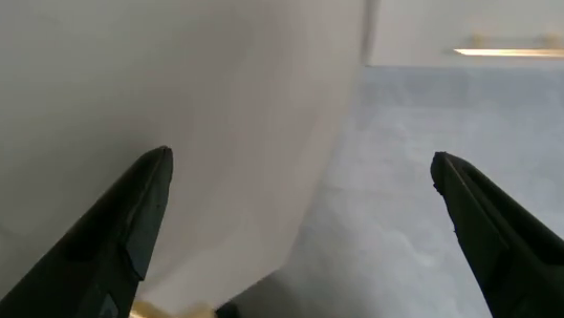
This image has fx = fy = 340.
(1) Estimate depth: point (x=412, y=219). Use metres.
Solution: From the lens, point (x=412, y=219) is about 0.669 m away.
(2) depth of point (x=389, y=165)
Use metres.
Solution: The distance between the lens and point (x=389, y=165) is 0.690 m.
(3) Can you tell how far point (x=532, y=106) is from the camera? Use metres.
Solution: From the look of it, point (x=532, y=106) is 0.655 m from the camera.
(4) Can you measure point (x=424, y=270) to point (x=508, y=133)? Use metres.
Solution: Taking depth into account, point (x=424, y=270) and point (x=508, y=133) are 0.308 m apart.
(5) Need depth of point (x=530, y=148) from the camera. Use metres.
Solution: In camera coordinates, point (x=530, y=148) has a depth of 0.646 m.
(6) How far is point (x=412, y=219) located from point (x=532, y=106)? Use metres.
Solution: The Euclidean distance from point (x=412, y=219) to point (x=532, y=106) measures 0.312 m.
